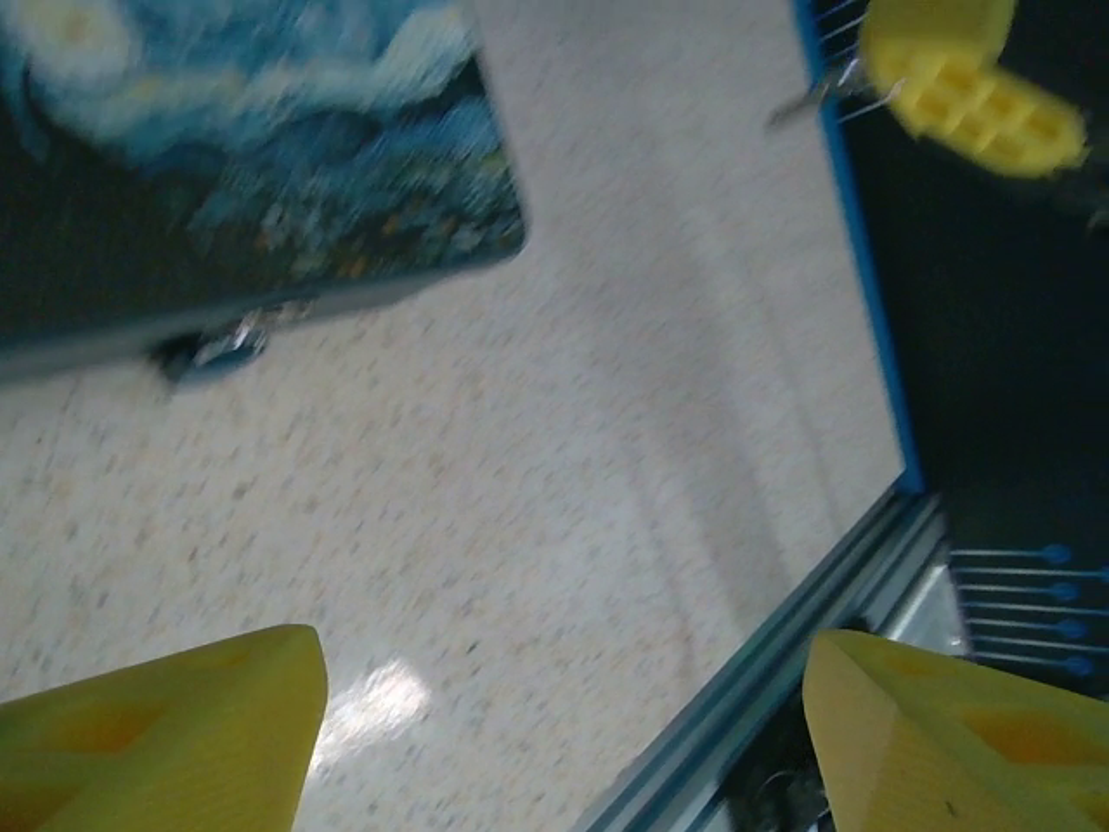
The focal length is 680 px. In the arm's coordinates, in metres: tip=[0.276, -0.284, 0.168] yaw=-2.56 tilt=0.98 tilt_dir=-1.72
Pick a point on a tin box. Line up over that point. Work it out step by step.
Tin box: pixel (245, 156)
Going straight down, the gripper lands at: (200, 598)
Offset right in the image ≈ -0.023 m (measured in the arm's xy plane; from this camera angle, the point appears right of the landing spot)
Offset up in the image ≈ 0.105 m
Image right, in the arm's axes = (cos(yaw), sin(yaw)) = (cos(-2.56), sin(-2.56)) = (-0.836, -0.549)
Image up, in the arm's axes = (-sin(yaw), cos(yaw)) = (0.549, -0.836)
Move = offset right · image right + offset up · image up = -0.023 · (-0.836, -0.549) + 0.105 · (0.549, -0.836) = (0.077, -0.075) m
Goal = tip + move = (0.276, -0.284) + (0.077, -0.075) = (0.353, -0.359) m
Distance to move = √(0.077² + (-0.075)²) = 0.107 m
Lined up before the move (within 0.02 m)? 0.107 ≥ 0.02, so no
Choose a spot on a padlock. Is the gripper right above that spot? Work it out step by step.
Padlock: pixel (217, 345)
Going straight down, the gripper lands at: (200, 598)
Offset right in the image ≈ -0.014 m (measured in the arm's xy plane; from this camera angle, the point appears right of the landing spot)
Offset up in the image ≈ 0.069 m
Image right, in the arm's axes = (cos(yaw), sin(yaw)) = (cos(-2.56), sin(-2.56)) = (-0.836, -0.549)
Image up, in the arm's axes = (-sin(yaw), cos(yaw)) = (0.549, -0.836)
Move = offset right · image right + offset up · image up = -0.014 · (-0.836, -0.549) + 0.069 · (0.549, -0.836) = (0.050, -0.050) m
Goal = tip + move = (0.276, -0.284) + (0.050, -0.050) = (0.326, -0.334) m
Distance to move = √(0.050² + (-0.050)²) = 0.071 m
Lined up (within 0.02 m)? 0.071 ≥ 0.02, so no
